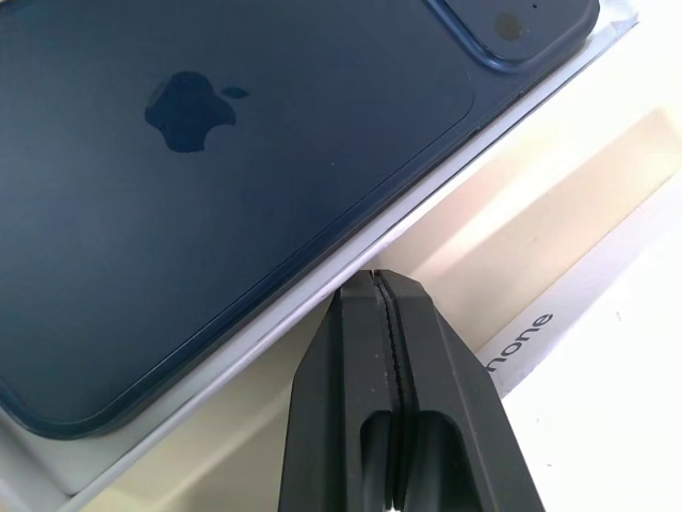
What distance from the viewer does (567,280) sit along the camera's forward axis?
0.386 ft

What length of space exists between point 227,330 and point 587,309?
8.8cm

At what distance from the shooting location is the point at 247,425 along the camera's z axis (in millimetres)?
95

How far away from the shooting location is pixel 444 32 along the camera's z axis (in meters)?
0.097

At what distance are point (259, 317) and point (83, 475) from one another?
0.135 ft

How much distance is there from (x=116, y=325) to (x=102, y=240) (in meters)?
0.017

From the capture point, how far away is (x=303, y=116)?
8.9 cm

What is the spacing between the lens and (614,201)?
12.7 cm

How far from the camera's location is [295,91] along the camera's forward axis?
90 millimetres

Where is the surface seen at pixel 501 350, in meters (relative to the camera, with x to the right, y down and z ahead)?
(0.043, 0.025, 0.108)

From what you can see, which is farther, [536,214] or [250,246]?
[536,214]

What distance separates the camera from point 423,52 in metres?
0.096

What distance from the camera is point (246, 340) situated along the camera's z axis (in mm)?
80

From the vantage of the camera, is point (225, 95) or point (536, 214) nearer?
point (225, 95)

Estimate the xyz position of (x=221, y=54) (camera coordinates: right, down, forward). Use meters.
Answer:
(-0.024, -0.043, 0.089)

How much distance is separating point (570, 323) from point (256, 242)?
80 millimetres

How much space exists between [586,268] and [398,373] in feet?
0.273

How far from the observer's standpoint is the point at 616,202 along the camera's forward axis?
0.417ft

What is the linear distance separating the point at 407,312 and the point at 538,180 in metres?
0.071

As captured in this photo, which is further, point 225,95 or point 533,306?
point 533,306

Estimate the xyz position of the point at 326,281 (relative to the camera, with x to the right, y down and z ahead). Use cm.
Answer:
(-0.2, 0.5, 8.2)
